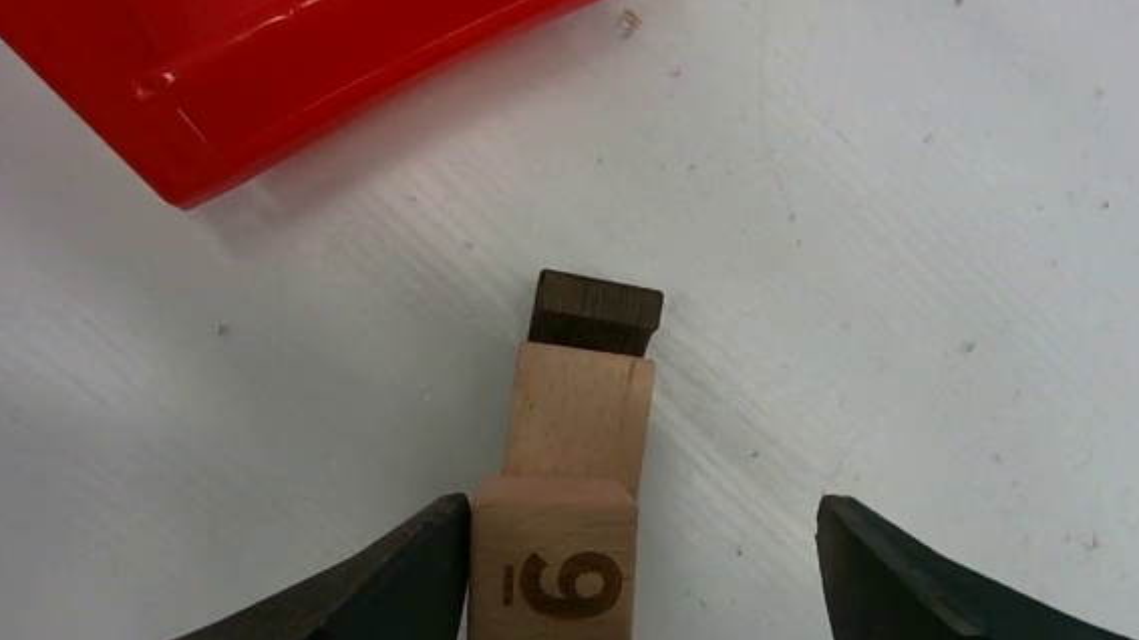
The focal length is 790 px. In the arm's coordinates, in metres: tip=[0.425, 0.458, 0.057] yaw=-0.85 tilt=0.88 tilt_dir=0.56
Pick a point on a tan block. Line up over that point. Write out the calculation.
Tan block: pixel (554, 540)
Spot straight below the gripper: (627, 475)
Offset right in the picture ≈ -0.018 m
Offset up in the picture ≈ -0.007 m
Picture right, in the arm's axes = (cos(yaw), sin(yaw)) = (cos(-0.85), sin(-0.85)) = (0.660, -0.751)
Picture up, in the arm's axes = (-sin(yaw), cos(yaw)) = (0.751, 0.660)
Move = offset right × picture right + offset up × picture up = -0.018 × (0.660, -0.751) + (-0.007) × (0.751, 0.660) = (-0.017, 0.009) m
Target = tip + move = (0.425, 0.458) + (-0.017, 0.009) = (0.408, 0.467) m
Length of the move = √((-0.017)² + 0.009²) = 0.019 m
Already lined up (within 0.02 m)? 0.019 < 0.02, so yes
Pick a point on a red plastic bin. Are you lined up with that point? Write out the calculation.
Red plastic bin: pixel (202, 13)
Spot straight below the gripper: (627, 475)
Offset right in the picture ≈ -0.095 m
Offset up in the picture ≈ 0.104 m
Picture right, in the arm's axes = (cos(yaw), sin(yaw)) = (cos(-0.85), sin(-0.85)) = (0.660, -0.751)
Picture up, in the arm's axes = (-sin(yaw), cos(yaw)) = (0.751, 0.660)
Move = offset right × picture right + offset up × picture up = -0.095 × (0.660, -0.751) + 0.104 × (0.751, 0.660) = (0.015, 0.140) m
Target = tip + move = (0.425, 0.458) + (0.015, 0.140) = (0.440, 0.598) m
Length of the move = √(0.015² + 0.140²) = 0.141 m
Lined up (within 0.02 m)? 0.141 ≥ 0.02, so no
